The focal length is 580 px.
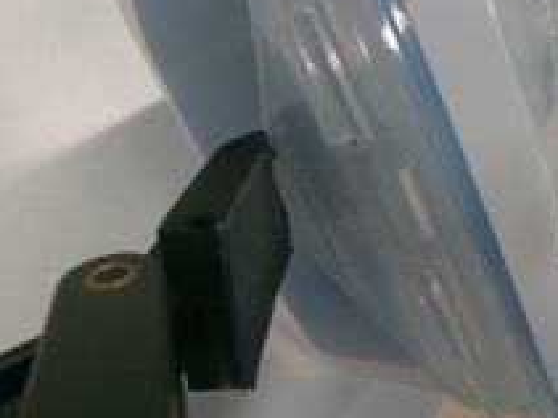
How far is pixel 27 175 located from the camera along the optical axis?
5.80 inches

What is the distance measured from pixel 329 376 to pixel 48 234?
2.98 inches

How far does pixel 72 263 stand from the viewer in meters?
0.14

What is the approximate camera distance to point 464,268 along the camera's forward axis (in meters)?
0.10

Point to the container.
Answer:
[450, 72]

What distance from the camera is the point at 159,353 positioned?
6.5cm

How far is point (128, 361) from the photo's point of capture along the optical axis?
0.212 feet

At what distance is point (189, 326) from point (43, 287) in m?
0.07

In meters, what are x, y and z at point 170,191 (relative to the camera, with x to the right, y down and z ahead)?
(-0.028, -0.005, 0.159)

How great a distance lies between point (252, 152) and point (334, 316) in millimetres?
59

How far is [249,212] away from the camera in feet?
0.30

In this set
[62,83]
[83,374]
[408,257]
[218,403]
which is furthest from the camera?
[62,83]

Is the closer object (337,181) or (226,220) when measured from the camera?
(226,220)

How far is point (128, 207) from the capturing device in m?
0.15

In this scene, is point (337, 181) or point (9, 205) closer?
point (337, 181)

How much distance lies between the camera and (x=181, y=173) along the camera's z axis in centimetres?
16.2

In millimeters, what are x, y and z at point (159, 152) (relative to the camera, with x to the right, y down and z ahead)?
(-31, -15, 163)
